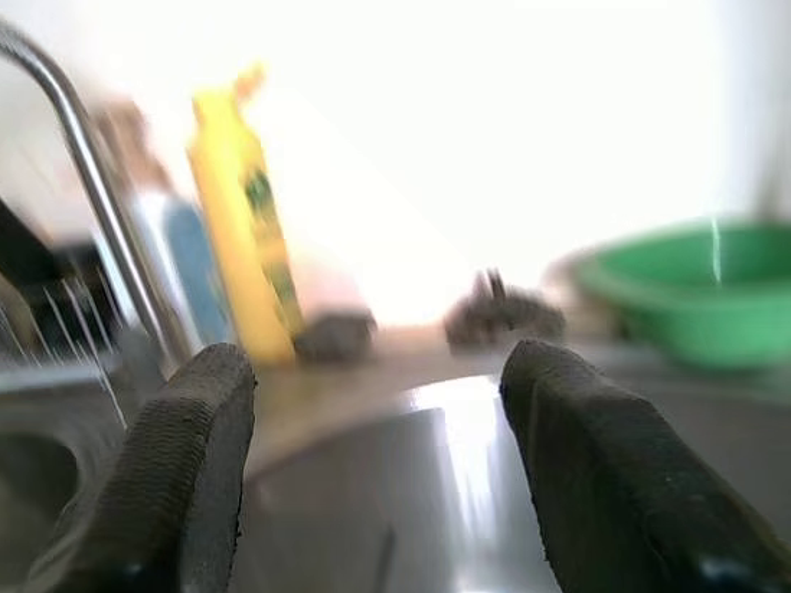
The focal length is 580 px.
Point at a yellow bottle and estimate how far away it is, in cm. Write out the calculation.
Pixel: (225, 150)
Edge pixels: (221, 89), (265, 362)
Apparent size = √((265 - 221)² + (362 - 89)²) = 277 px
True size ≈ 18.8 cm
Depth = focal length · true size / apparent size = 580 · 18.8 / 277 = 39.4 cm
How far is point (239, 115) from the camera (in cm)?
38.5
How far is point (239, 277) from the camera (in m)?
0.404
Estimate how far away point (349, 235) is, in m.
0.423
